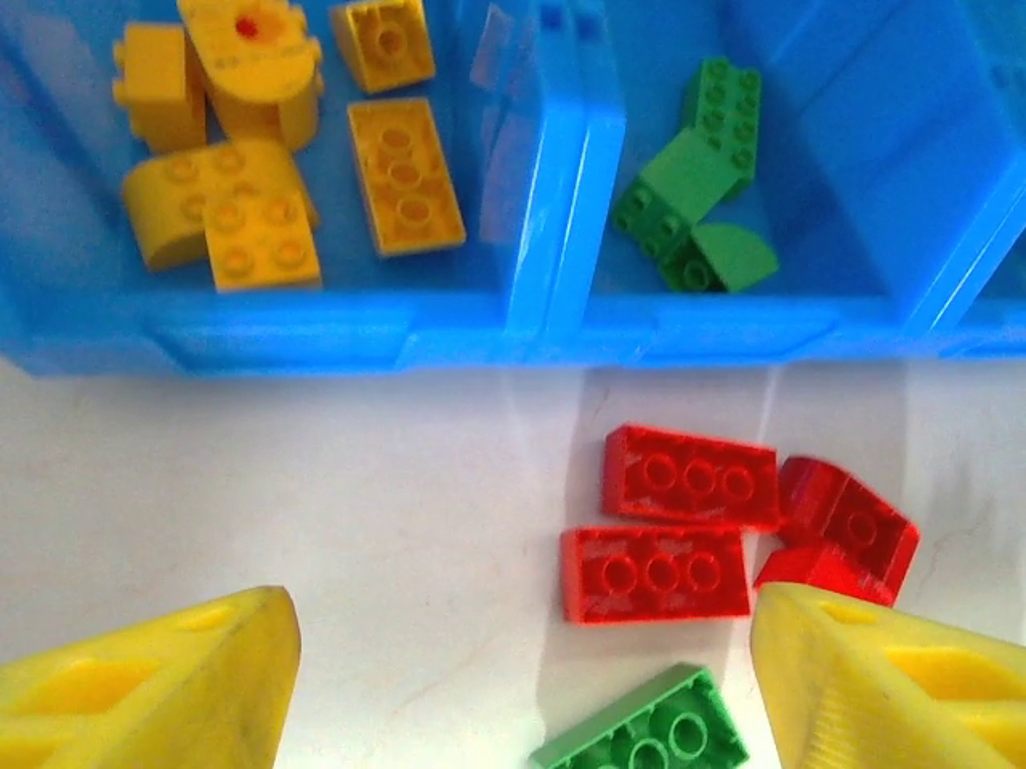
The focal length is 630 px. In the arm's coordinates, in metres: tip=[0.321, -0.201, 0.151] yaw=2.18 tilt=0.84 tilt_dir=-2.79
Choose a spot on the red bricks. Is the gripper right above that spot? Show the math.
Red bricks: pixel (658, 572)
Going straight down, the gripper lands at: (420, 619)
Offset right in the picture ≈ 0.080 m
Offset up in the picture ≈ 0.015 m
Picture right, in the arm's axes = (cos(yaw), sin(yaw)) = (cos(2.18), sin(2.18)) = (-0.572, 0.820)
Picture up, in the arm's axes = (-sin(yaw), cos(yaw)) = (-0.820, -0.572)
Move = offset right × picture right + offset up × picture up = 0.080 × (-0.572, 0.820) + 0.015 × (-0.820, -0.572) = (-0.058, 0.057) m
Goal = tip + move = (0.321, -0.201) + (-0.058, 0.057) = (0.263, -0.144) m
Distance to move = √((-0.058)² + 0.057²) = 0.081 m
Lined up (within 0.02 m)? 0.081 ≥ 0.02, so no
